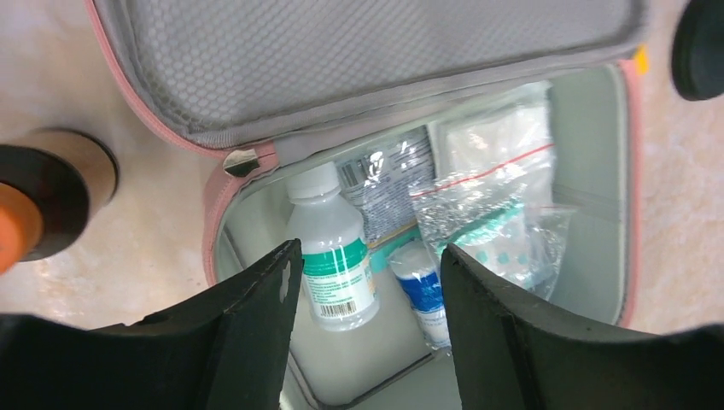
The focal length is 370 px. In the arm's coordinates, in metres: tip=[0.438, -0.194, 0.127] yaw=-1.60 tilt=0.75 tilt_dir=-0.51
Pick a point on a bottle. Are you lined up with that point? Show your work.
Bottle: pixel (325, 221)
Spot straight below the gripper: (326, 219)
Error right in the image ≈ 0.000 m
Error up in the image ≈ -0.001 m
Image right, in the arm's axes = (cos(yaw), sin(yaw)) = (cos(-1.60), sin(-1.60)) = (-0.029, -1.000)
Image up, in the arm's axes = (-sin(yaw), cos(yaw)) = (1.000, -0.029)
Move = error right × image right + error up × image up = 0.000 × (-0.029, -1.000) + (-0.001) × (1.000, -0.029) = (-0.001, 0.000) m
New position = tip + move = (0.438, -0.194) + (-0.001, 0.000) = (0.437, -0.194) m
Distance to move = √((-0.001)² + 0.000²) = 0.001 m
Lined up (within 0.02 m)? 0.001 < 0.02, so yes
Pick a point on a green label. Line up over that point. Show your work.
Green label: pixel (325, 264)
Spot straight below the gripper: (326, 219)
Error right in the image ≈ -0.001 m
Error up in the image ≈ -0.025 m
Image right, in the arm's axes = (cos(yaw), sin(yaw)) = (cos(-1.60), sin(-1.60)) = (-0.029, -1.000)
Image up, in the arm's axes = (-sin(yaw), cos(yaw)) = (1.000, -0.029)
Move = error right × image right + error up × image up = -0.001 × (-0.029, -1.000) + (-0.025) × (1.000, -0.029) = (-0.025, 0.002) m
New position = tip + move = (0.438, -0.194) + (-0.025, 0.002) = (0.413, -0.192) m
Distance to move = √((-0.025)² + 0.002²) = 0.025 m
Lined up to begin with (within 0.02 m)? 0.025 ≥ 0.02, so no
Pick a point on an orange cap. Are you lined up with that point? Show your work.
Orange cap: pixel (21, 218)
Spot straight below the gripper: (326, 219)
Error right in the image ≈ -0.110 m
Error up in the image ≈ 0.024 m
Image right, in the arm's axes = (cos(yaw), sin(yaw)) = (cos(-1.60), sin(-1.60)) = (-0.029, -1.000)
Image up, in the arm's axes = (-sin(yaw), cos(yaw)) = (1.000, -0.029)
Move = error right × image right + error up × image up = -0.110 × (-0.029, -1.000) + 0.024 × (1.000, -0.029) = (0.027, 0.109) m
New position = tip + move = (0.438, -0.194) + (0.027, 0.109) = (0.465, -0.085) m
Distance to move = √(0.027² + 0.109²) = 0.112 m
Lined up (within 0.02 m)? 0.112 ≥ 0.02, so no
